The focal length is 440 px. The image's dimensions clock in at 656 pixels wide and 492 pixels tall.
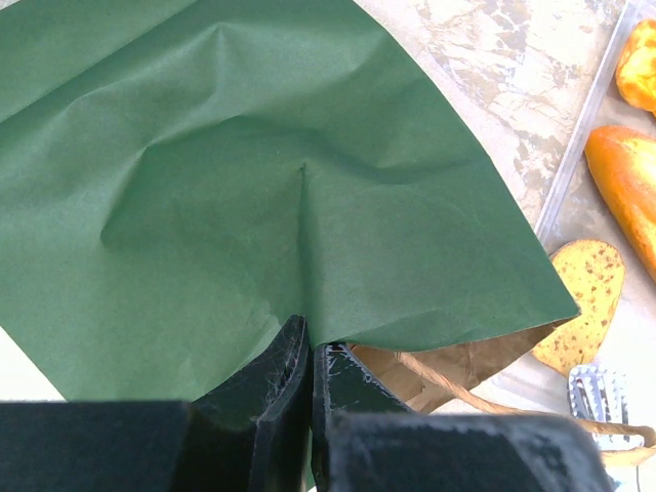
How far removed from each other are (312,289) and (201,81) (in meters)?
0.176

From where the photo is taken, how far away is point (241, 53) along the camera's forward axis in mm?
254

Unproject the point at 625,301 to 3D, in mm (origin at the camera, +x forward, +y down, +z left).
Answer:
(386, 50, -267)

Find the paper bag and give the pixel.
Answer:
[203, 205]

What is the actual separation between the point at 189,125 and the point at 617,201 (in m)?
0.335

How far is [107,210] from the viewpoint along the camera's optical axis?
257mm

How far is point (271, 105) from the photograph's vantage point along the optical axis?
248 mm

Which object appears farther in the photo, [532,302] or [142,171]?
[142,171]

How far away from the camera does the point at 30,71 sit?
270 mm

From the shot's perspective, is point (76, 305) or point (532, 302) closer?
point (532, 302)

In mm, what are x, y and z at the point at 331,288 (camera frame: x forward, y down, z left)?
(133, 13, -1)

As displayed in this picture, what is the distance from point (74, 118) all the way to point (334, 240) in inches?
7.81

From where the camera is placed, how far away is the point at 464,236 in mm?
145

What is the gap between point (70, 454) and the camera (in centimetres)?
3.1

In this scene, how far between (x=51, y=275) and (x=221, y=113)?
13.5 centimetres

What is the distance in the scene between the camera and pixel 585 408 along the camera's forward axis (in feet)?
1.189

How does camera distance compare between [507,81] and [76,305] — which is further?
[507,81]

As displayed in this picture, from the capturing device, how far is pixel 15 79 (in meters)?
0.270
